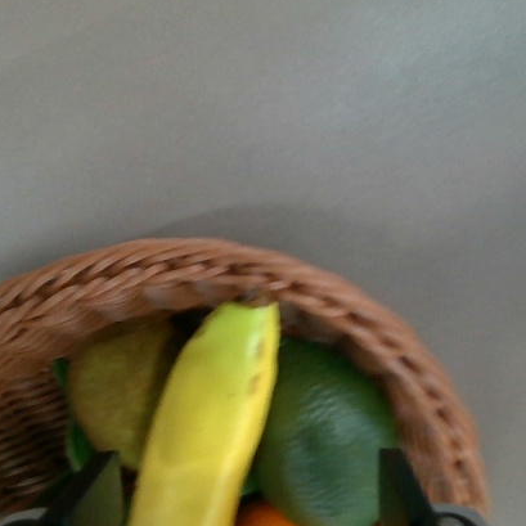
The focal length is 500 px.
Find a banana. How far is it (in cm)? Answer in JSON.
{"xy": [211, 412], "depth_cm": 16.7}
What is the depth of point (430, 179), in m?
0.244
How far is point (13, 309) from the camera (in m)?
0.182
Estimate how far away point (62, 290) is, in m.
0.180
